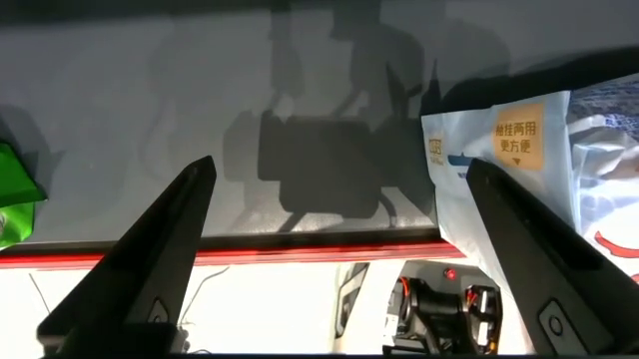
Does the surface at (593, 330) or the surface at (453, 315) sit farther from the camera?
the surface at (453, 315)

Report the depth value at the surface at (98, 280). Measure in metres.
0.075 metres

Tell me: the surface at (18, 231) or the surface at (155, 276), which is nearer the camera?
the surface at (155, 276)

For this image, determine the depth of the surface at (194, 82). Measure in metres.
0.195 metres

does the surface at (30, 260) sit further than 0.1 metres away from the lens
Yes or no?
yes

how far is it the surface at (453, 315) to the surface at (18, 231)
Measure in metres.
0.835 metres

